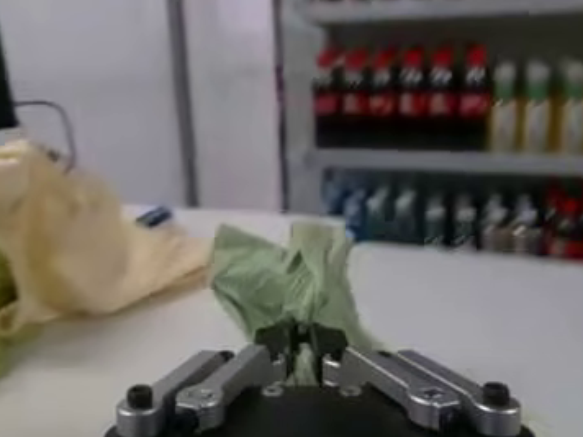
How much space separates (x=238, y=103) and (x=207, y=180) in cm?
36.1

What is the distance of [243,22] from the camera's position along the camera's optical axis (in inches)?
80.18

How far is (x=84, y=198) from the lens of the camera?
0.506 meters

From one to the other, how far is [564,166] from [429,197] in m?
0.347

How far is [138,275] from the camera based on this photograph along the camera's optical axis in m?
0.503

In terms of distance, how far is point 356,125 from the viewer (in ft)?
4.545

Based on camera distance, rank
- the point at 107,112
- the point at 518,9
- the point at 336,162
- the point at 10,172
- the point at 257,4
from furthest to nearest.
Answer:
the point at 107,112, the point at 257,4, the point at 336,162, the point at 518,9, the point at 10,172

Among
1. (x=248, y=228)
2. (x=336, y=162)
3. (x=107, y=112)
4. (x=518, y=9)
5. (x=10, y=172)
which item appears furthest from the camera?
(x=107, y=112)

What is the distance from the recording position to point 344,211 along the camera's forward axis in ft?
4.810

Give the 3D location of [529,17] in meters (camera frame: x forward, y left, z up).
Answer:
(1.473, -0.644, 0.546)

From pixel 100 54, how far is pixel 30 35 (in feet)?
1.201

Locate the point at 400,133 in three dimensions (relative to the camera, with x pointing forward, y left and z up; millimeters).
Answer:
(1368, -272, 215)

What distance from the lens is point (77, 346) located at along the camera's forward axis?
17.12 inches

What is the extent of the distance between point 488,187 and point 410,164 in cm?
34.4

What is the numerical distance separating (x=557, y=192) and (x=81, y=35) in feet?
6.261

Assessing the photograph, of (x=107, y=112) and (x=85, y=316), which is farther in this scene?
(x=107, y=112)

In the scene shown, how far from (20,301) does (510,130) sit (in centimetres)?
114.9

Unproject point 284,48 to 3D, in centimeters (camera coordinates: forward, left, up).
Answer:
(127.7, 1.9, 40.6)

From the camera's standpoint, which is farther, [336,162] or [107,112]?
[107,112]

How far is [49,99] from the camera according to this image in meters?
2.355

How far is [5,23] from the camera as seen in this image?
90.85 inches

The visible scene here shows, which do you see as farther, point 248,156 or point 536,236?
point 248,156

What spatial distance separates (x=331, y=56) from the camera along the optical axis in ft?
4.743
